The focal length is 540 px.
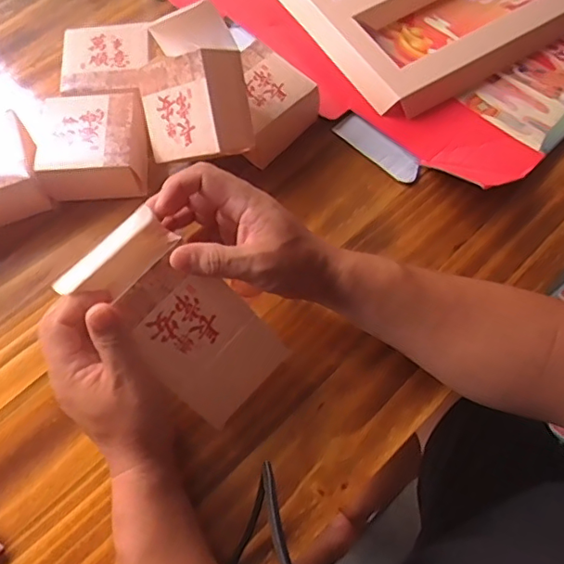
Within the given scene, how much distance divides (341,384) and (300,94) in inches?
10.80

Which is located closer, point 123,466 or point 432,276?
point 123,466

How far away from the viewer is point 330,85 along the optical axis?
0.573m

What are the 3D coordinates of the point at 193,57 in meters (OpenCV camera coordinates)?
(-0.074, -0.187, 0.450)

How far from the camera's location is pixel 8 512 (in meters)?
0.419

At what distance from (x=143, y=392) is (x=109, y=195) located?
9.35 inches

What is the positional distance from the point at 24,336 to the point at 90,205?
0.463ft

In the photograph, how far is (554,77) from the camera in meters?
0.573

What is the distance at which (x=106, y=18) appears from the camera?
2.137 feet

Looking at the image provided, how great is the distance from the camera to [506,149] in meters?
0.536

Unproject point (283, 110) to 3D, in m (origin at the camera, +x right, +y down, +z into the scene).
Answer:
(0.001, -0.162, 0.512)

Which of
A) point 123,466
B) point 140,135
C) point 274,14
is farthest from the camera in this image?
point 274,14

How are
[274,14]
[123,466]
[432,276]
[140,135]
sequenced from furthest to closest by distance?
[274,14] → [140,135] → [432,276] → [123,466]

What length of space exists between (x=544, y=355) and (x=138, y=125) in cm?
39.9

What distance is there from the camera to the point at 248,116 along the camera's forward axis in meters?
0.486

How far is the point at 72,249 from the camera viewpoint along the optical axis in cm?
51.0

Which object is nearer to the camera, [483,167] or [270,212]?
[270,212]

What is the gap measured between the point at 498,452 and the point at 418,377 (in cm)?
42.2

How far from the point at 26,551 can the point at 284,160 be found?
41.1cm

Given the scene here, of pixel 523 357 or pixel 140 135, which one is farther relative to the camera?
pixel 140 135

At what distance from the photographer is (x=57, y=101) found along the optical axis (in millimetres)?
518

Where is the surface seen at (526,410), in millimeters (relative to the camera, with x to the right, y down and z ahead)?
(187, 98, 415)

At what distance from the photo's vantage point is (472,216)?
0.515m
